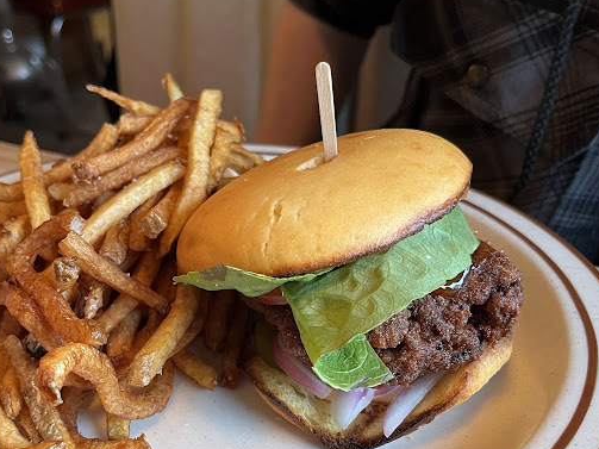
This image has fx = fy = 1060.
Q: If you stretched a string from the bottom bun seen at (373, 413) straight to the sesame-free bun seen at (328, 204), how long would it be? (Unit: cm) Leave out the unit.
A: 8.6
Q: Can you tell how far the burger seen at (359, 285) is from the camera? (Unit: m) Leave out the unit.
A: 0.388
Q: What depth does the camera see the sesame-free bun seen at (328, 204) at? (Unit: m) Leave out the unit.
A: 0.388
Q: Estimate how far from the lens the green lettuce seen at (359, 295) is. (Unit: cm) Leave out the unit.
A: 38.6
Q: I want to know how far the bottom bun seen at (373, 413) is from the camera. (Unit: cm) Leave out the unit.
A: 41.1
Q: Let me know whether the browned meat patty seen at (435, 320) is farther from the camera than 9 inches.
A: yes
